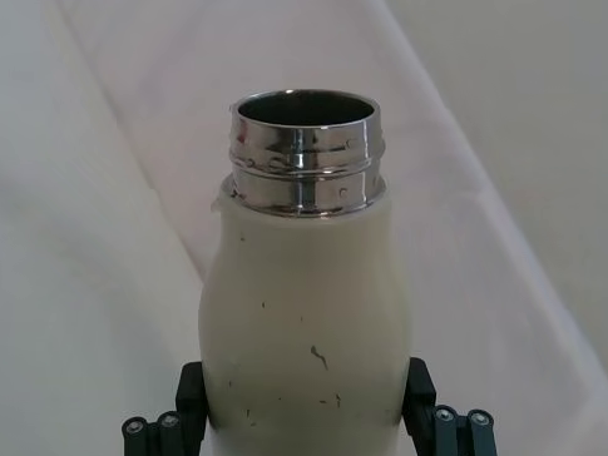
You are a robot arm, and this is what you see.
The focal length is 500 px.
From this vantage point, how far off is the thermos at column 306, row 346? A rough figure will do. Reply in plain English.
The thermos at column 306, row 346 lies at roughly 13 centimetres from the camera.
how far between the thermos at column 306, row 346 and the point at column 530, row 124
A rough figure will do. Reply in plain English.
As the crow flies, the thermos at column 306, row 346 to the point at column 530, row 124 is 49 centimetres.
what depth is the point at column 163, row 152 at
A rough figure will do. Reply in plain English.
The depth of the point at column 163, row 152 is 51 centimetres.
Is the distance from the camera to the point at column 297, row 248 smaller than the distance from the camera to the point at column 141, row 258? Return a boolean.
True
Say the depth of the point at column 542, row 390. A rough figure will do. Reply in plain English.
The scene depth at the point at column 542, row 390 is 45 centimetres.
